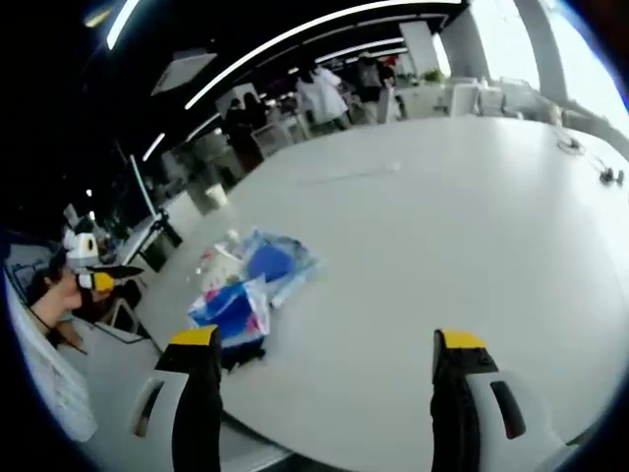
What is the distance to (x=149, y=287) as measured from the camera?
515 mm

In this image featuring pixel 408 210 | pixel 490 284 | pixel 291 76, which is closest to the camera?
pixel 490 284

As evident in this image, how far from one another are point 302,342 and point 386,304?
11.6 cm

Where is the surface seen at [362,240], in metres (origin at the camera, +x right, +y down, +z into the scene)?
(0.063, 0.001, 0.343)

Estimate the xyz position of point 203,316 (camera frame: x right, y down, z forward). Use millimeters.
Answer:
(-181, 115, 261)

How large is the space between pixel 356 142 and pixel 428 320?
0.77m

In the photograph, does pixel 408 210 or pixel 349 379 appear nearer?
pixel 349 379

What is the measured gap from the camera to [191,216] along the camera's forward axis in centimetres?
186.0

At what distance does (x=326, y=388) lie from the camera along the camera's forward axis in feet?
0.60

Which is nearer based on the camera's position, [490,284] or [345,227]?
[490,284]

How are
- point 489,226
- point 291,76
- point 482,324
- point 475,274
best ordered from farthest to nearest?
point 291,76 → point 489,226 → point 475,274 → point 482,324

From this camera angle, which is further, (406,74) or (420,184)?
(406,74)

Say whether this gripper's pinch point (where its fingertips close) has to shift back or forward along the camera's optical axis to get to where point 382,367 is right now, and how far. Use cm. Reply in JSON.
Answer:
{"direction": "forward", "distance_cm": 5.6}

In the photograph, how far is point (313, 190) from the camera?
21.86 inches

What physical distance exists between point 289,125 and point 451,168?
348.7 cm

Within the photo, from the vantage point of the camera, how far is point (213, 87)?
11.254 ft

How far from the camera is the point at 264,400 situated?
0.19 meters

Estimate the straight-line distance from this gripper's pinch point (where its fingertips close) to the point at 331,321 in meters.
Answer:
0.13

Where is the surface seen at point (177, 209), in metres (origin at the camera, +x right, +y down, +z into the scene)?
(-1.490, -0.303, 1.717)

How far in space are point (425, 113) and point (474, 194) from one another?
114.26 inches

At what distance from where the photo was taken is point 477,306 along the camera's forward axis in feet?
0.61

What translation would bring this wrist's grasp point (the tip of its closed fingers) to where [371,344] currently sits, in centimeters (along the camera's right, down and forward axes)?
(4.2, 6.2, 8.0)

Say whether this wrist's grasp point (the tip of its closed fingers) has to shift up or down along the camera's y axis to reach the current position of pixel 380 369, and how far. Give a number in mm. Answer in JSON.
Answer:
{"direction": "down", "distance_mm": 80}

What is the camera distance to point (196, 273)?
460mm

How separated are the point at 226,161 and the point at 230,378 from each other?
192.07 inches

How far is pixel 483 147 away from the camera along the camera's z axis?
0.45 metres

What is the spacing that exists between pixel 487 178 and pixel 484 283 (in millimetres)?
286
